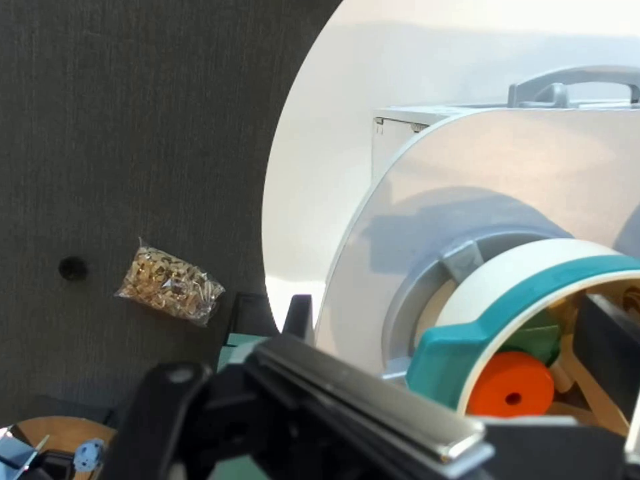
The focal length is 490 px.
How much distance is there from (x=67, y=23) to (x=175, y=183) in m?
0.471

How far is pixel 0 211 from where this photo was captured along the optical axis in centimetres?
140.0

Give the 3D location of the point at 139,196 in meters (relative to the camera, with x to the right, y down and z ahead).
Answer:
(-0.503, -0.122, 1.407)

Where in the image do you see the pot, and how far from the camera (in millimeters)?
(493, 293), 190 millimeters

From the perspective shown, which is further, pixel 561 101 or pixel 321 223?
pixel 321 223

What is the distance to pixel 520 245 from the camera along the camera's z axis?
235 mm

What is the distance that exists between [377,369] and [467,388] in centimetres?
9.5

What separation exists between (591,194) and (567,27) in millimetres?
515

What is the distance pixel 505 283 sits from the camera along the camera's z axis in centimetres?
19.0

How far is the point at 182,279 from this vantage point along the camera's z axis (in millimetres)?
1441

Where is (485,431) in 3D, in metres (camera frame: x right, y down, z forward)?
(0.026, 0.030, 0.074)

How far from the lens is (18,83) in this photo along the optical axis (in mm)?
1326

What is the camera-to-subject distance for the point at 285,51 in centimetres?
133.1

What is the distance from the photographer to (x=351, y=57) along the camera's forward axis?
0.640 meters

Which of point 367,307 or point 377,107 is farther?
point 377,107

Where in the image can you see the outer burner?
[403, 320]

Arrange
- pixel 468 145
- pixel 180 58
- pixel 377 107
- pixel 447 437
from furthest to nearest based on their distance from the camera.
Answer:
pixel 180 58
pixel 377 107
pixel 468 145
pixel 447 437

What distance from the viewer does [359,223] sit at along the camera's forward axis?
0.243m

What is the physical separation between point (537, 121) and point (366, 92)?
446 mm
